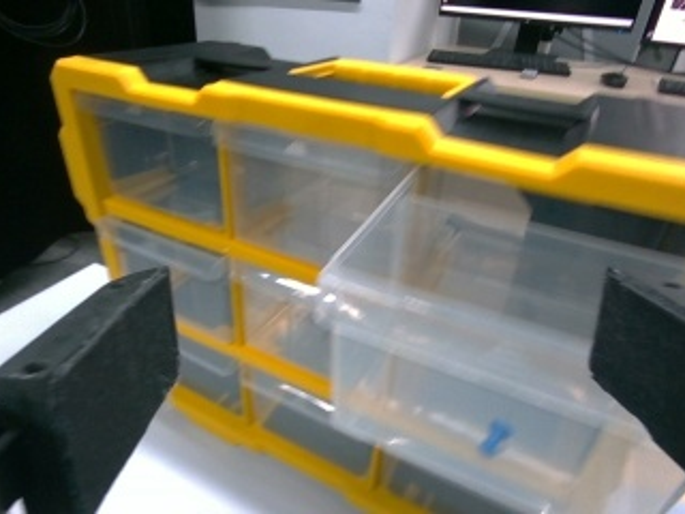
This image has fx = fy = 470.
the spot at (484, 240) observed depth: 0.2 meters
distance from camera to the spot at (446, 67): 1.4 meters
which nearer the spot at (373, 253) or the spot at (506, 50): the spot at (373, 253)
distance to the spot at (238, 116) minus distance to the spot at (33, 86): -1.1 meters
